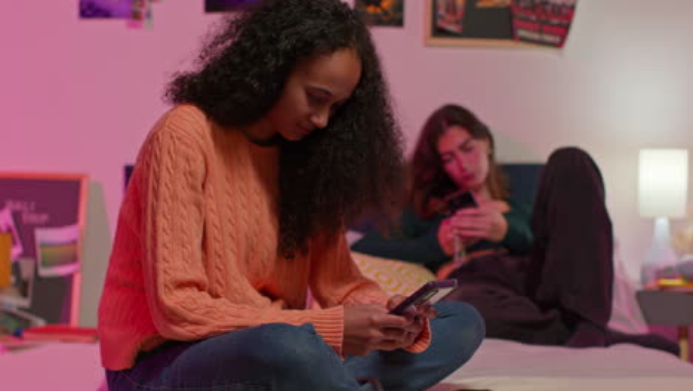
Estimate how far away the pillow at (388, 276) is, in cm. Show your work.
Edges: (354, 261), (435, 277)
True size ≈ 27.3 cm
Size in pixels = √((435 - 354)² + (277 - 261)²) = 83 px
Focal length ≈ 850 px
Depth = focal length × true size / size in pixels = 850 × 27.3 / 83 = 279.6 cm
